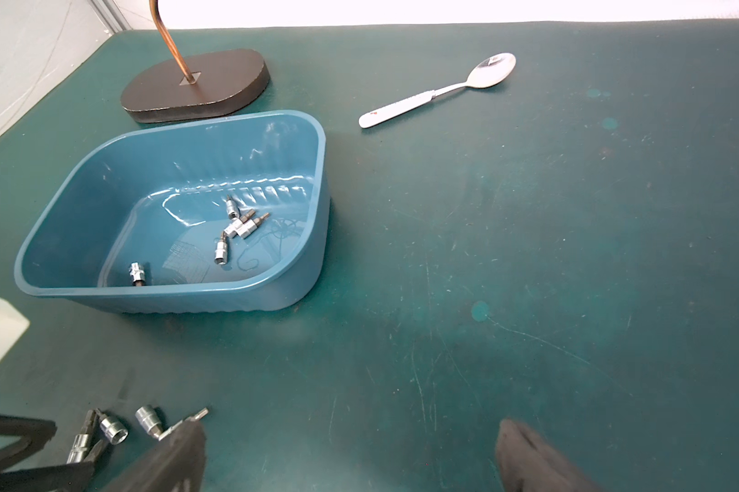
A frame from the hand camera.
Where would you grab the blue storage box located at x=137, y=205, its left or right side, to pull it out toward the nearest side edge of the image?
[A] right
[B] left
B
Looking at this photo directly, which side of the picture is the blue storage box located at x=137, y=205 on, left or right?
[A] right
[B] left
B
